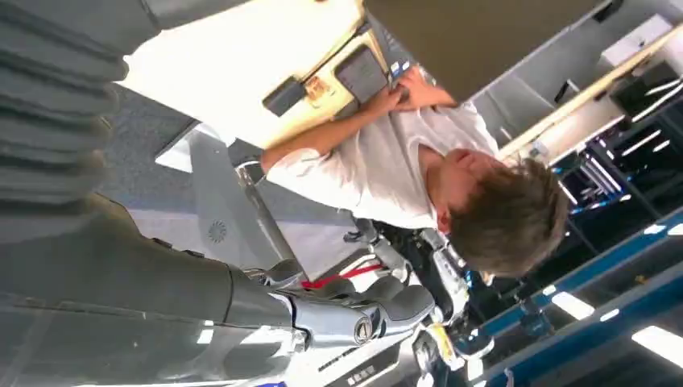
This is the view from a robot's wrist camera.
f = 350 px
depth at the spot at pixel (440, 292) (centimeters): 194
closest between the spot at pixel (453, 78) and the spot at pixel (639, 200): spot at pixel (453, 78)
closest between the spot at pixel (391, 145) and the spot at pixel (588, 170): spot at pixel (391, 145)
distant one of the spot at pixel (535, 130), the spot at pixel (606, 180): spot at pixel (606, 180)
